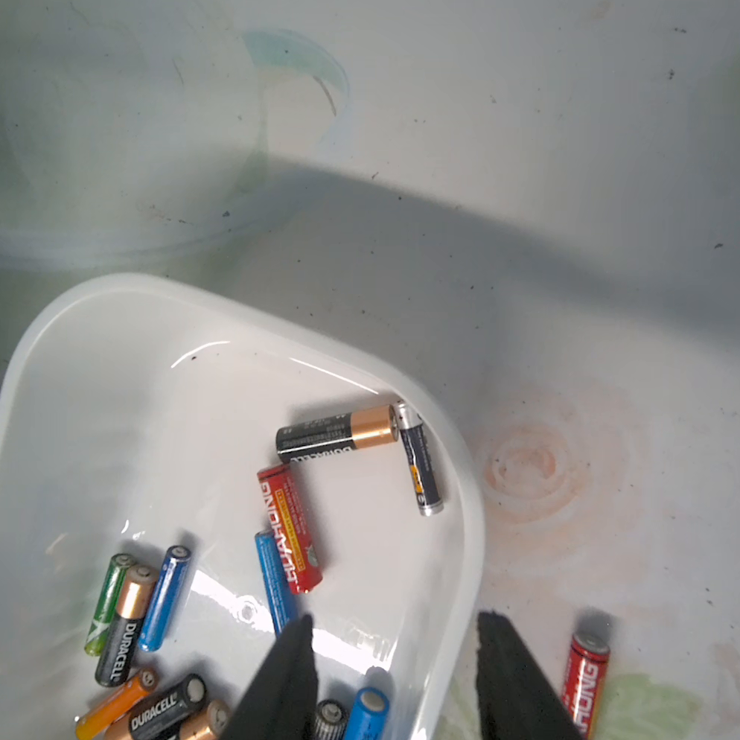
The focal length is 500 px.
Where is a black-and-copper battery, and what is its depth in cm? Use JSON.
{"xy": [359, 430], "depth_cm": 19.9}
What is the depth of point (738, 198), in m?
0.182
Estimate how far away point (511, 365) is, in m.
0.199
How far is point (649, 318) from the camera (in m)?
0.188
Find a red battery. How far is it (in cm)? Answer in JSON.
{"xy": [284, 511], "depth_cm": 20.6}
